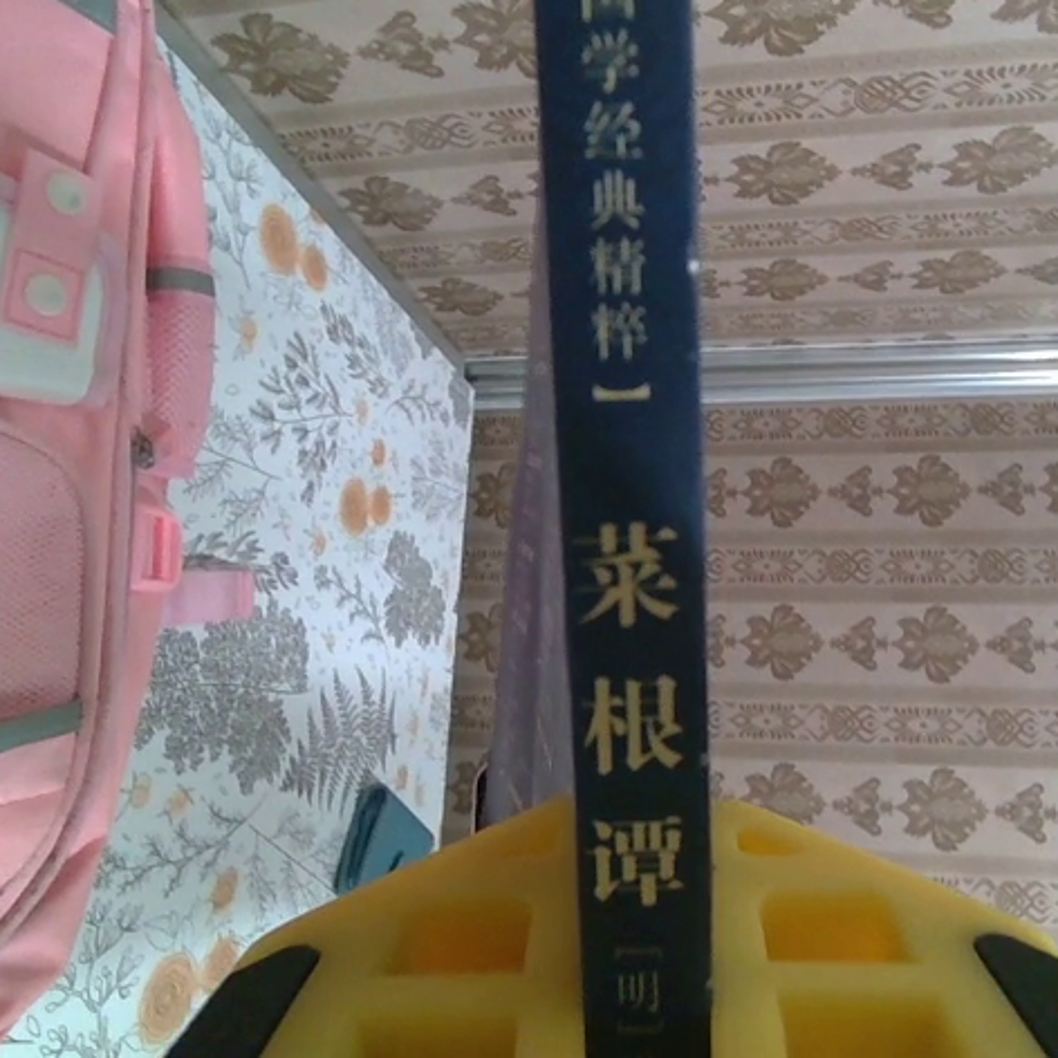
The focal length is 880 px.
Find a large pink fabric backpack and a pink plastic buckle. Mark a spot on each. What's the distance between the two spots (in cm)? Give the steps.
Large pink fabric backpack: pixel (54, 223), depth ~ 26.9 cm
Pink plastic buckle: pixel (155, 525), depth ~ 33.7 cm
Offset across the image ~ 9.5 cm
Depth offset = 33.7 - 26.9 = 6.8 cm
Distance = sqrt(offset across the image**2 + depth offset**2) = sqrt(9.5**2 + 6.8**2) = 11.7 cm
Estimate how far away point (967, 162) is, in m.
0.547
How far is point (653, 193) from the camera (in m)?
0.050
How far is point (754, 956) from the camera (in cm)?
6.2
